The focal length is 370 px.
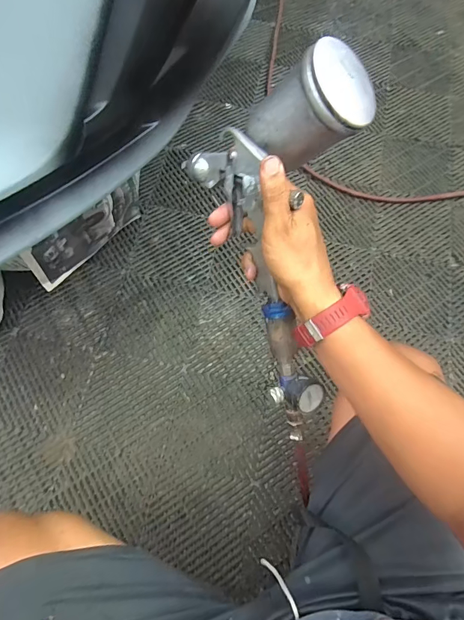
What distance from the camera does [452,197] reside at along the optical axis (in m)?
1.040

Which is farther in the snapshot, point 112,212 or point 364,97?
point 112,212

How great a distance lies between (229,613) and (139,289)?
2.172 feet

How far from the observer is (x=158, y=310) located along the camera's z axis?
2.943 feet

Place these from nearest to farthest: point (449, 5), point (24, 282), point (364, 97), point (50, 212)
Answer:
point (364, 97) → point (50, 212) → point (24, 282) → point (449, 5)

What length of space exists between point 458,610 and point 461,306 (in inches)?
27.83

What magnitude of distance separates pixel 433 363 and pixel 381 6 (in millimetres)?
1315

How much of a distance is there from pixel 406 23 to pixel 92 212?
1248 mm

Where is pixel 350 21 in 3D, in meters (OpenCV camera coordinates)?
(0.396, -0.961, 1.248)

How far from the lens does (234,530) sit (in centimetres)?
75.3

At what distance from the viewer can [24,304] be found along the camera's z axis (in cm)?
89.3

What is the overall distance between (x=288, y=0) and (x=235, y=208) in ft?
4.473

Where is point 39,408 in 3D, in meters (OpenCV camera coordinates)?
(-0.419, 0.214, 0.814)

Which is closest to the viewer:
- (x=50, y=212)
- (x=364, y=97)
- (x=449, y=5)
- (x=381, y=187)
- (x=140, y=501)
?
(x=364, y=97)

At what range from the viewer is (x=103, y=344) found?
2.856 ft

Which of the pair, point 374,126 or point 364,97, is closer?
point 364,97

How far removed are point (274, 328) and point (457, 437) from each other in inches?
7.60

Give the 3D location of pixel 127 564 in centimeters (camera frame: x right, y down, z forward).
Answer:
(-12.1, 29.3, 43.2)

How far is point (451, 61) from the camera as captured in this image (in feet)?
3.960

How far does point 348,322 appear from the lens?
34.7 cm

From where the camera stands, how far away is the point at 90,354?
0.860m

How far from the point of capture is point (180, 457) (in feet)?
2.595

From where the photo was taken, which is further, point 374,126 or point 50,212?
point 374,126
